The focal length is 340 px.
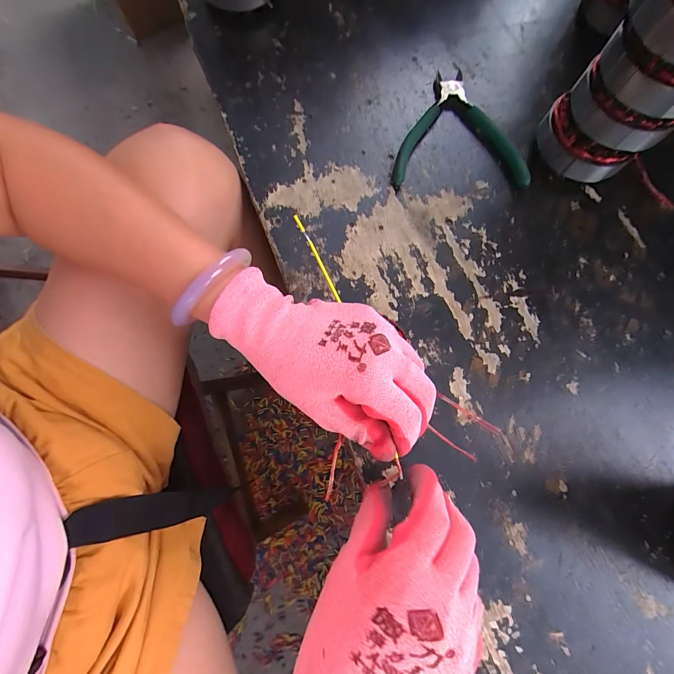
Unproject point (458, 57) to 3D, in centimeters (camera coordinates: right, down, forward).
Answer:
(13.3, -30.7, 36.8)

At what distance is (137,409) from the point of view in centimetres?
35.1

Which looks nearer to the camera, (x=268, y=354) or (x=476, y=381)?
(x=268, y=354)

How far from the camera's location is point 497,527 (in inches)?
10.09

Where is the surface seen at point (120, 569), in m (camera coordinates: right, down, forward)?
(-0.182, 0.195, 0.282)

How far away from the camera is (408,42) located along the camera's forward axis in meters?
0.37

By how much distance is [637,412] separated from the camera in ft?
0.93

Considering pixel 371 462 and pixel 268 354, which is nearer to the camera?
pixel 268 354

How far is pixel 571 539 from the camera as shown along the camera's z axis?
257 millimetres

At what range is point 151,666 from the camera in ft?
0.97

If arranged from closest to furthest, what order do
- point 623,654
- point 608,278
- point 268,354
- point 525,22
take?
1. point 268,354
2. point 623,654
3. point 608,278
4. point 525,22

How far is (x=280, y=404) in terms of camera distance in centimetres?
83.2

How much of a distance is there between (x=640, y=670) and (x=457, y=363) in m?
0.24

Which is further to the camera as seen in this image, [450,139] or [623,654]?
[450,139]

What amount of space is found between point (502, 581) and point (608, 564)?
0.08m

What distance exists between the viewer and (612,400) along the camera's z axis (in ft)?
0.94

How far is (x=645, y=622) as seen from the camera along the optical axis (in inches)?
9.55

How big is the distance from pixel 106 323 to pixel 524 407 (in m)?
0.38

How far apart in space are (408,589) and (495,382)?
180 mm

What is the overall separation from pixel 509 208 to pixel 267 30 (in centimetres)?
34.3

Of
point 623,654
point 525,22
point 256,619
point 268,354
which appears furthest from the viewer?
point 256,619

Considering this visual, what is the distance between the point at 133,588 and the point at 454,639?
0.28 m

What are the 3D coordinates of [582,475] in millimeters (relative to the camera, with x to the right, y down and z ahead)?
(197, 111, 269)
